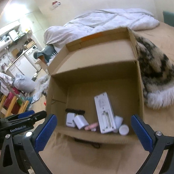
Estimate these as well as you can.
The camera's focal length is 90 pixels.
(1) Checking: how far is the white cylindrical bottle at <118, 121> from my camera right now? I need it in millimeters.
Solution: About 234 millimeters.
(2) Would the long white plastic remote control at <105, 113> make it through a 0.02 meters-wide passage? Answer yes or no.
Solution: No.
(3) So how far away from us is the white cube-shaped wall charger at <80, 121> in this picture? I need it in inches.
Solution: About 10.4 inches.
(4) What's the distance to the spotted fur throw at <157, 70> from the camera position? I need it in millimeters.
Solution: About 230 millimeters.
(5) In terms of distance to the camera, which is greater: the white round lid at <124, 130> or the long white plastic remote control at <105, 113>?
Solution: The long white plastic remote control.
